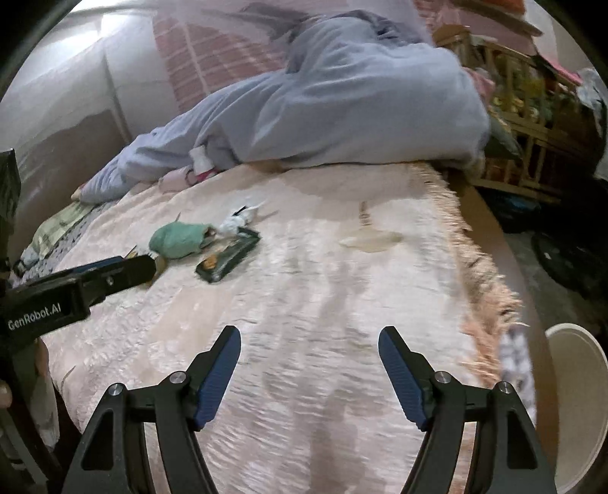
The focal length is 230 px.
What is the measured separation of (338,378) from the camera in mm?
147

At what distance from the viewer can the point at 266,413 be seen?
13.9cm

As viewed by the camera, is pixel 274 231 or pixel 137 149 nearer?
pixel 274 231

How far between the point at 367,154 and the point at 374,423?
1.025 feet

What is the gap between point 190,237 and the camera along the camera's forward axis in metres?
0.301

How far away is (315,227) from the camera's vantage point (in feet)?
0.954

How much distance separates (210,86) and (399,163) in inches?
57.24

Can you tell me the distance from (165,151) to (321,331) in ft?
2.196

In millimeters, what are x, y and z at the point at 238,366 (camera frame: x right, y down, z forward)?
(-57, 81, 178)

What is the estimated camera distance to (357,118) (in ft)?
0.816

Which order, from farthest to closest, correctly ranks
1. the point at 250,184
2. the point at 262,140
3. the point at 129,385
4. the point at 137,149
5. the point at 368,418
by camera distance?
the point at 137,149 → the point at 250,184 → the point at 262,140 → the point at 129,385 → the point at 368,418

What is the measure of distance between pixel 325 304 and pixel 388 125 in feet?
0.766

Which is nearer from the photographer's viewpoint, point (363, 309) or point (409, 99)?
point (363, 309)

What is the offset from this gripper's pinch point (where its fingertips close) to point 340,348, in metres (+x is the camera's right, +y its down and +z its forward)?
(0.024, 0.021, 0.034)

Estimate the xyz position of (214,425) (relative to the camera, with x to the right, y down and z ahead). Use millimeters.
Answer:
(-69, 117, 139)

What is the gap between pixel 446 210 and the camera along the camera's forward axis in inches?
9.12

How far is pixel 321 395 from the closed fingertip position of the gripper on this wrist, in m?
0.050

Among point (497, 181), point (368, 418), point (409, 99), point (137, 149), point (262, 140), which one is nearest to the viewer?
point (368, 418)

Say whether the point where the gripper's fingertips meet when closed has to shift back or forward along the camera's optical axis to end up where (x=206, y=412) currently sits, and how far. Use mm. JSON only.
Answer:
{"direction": "back", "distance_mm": 64}

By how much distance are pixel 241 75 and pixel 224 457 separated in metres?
1.696

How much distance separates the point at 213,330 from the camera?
217 millimetres

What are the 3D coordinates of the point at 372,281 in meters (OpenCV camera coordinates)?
(0.059, 0.010, 0.205)

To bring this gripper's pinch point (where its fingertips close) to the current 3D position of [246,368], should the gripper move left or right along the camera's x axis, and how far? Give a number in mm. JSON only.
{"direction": "left", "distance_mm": 49}

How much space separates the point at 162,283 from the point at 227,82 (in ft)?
4.898

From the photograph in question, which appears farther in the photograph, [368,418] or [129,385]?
[129,385]

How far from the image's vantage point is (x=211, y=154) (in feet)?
1.519

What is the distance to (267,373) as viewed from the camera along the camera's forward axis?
0.541 ft
